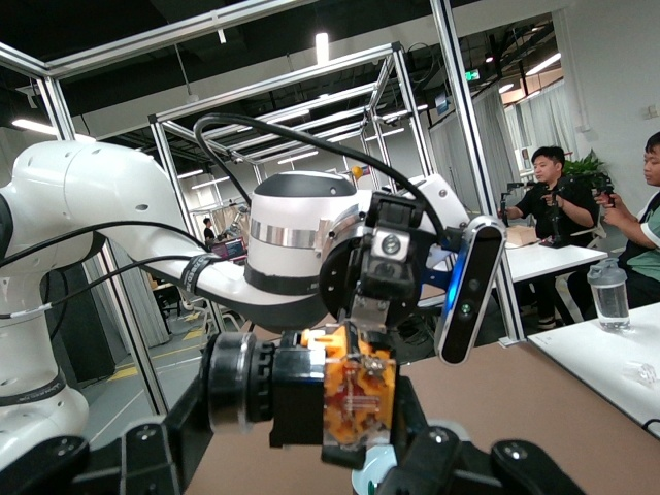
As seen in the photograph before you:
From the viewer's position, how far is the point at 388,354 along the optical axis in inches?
5.55

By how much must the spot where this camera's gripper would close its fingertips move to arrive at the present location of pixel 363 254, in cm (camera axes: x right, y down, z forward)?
(2.9, -5.7, 7.3)

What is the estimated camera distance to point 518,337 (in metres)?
1.24

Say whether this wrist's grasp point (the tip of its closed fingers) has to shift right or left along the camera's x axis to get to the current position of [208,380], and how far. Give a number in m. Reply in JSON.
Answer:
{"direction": "left", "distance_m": 0.031}

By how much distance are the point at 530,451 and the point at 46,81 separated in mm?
1415

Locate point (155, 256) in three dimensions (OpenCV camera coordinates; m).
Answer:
(-0.188, 0.007, 0.421)

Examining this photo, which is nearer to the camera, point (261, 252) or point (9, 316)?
point (261, 252)

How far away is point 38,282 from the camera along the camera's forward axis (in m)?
0.53

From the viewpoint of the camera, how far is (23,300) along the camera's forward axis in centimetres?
52.0

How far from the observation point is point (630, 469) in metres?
0.68

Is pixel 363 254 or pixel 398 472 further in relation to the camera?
pixel 363 254

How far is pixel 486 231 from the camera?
255mm

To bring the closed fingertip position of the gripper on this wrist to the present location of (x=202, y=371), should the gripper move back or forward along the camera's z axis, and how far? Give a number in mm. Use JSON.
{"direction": "back", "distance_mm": 27}

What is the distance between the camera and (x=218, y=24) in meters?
1.19

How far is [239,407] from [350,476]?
838 mm

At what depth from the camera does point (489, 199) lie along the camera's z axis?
118.0cm

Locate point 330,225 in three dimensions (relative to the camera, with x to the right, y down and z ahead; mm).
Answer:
(-2, -19, 314)

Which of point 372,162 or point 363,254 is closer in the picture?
point 363,254

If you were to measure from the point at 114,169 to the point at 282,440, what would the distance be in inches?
15.70

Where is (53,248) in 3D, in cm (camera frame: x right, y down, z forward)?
(-33.7, -0.2, 47.7)

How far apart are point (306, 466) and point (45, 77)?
124.6 centimetres

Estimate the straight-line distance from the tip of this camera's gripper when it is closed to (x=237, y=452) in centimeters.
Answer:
103.9

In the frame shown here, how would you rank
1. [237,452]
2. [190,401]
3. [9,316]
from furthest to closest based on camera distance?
[237,452] > [9,316] > [190,401]

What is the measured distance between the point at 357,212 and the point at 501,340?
115.4cm

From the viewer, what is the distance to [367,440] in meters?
0.14

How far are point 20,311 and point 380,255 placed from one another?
53.9 cm

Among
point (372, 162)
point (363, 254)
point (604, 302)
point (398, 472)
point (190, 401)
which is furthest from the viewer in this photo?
point (604, 302)
